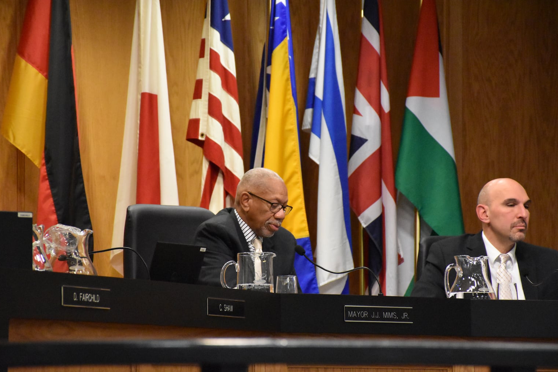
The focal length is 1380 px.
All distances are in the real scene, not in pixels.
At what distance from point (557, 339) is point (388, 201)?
146 inches

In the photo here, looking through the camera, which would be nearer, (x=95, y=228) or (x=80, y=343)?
(x=80, y=343)

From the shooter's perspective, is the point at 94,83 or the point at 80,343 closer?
the point at 80,343

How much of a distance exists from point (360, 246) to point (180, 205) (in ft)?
7.23

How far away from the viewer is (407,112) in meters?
8.56

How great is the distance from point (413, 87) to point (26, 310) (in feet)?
19.0

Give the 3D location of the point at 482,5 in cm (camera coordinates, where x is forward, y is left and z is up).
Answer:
(917, -135, 120)

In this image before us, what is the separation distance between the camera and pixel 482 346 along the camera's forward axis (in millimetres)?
924

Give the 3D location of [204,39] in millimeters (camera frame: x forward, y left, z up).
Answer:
(7953, 431, 845)

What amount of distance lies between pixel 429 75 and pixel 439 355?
7774 mm

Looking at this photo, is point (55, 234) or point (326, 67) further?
point (326, 67)

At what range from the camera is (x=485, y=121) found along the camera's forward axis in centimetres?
908

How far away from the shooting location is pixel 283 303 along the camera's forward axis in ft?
13.5

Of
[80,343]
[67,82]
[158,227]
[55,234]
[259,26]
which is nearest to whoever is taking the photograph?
[80,343]

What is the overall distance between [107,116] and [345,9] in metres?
1.99

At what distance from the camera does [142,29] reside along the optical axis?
7644 millimetres

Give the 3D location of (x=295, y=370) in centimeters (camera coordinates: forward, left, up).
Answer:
(444, -5, -59)

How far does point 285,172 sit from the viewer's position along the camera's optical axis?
8.02 meters

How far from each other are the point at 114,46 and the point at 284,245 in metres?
1.97

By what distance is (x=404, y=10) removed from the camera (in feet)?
30.4

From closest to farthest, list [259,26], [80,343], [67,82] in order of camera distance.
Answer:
[80,343] → [67,82] → [259,26]

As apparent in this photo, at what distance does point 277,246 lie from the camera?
6607mm

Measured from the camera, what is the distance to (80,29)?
7.81 metres
